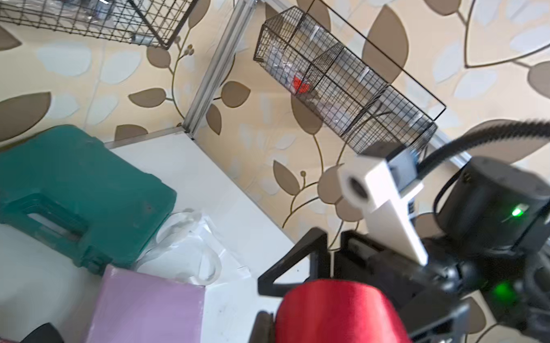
* **Distance (the white ribbon located at (x=190, y=253), the spot at (x=340, y=61)):** 0.495 metres
* **Distance (the spot at (x=453, y=201), the spot at (x=349, y=194)):** 0.103 metres
* **Distance (the spot at (x=439, y=25), the spot at (x=327, y=286)):** 0.627 metres
* **Distance (the spot at (x=77, y=72), the spot at (x=378, y=203)):** 0.523 metres
